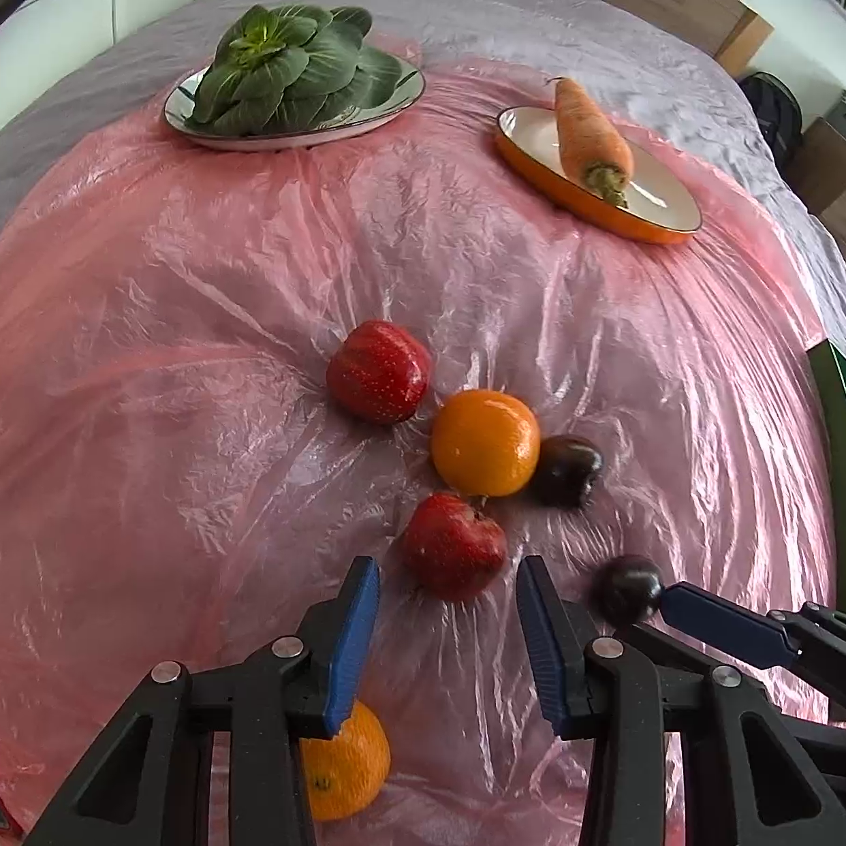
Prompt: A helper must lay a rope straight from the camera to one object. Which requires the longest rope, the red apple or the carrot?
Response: The carrot

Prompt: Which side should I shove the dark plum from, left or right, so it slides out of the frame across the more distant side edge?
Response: Right

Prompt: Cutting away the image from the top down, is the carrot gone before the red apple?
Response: Yes

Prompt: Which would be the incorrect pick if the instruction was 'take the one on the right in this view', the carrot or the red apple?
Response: The red apple

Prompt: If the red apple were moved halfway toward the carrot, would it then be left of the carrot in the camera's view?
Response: Yes

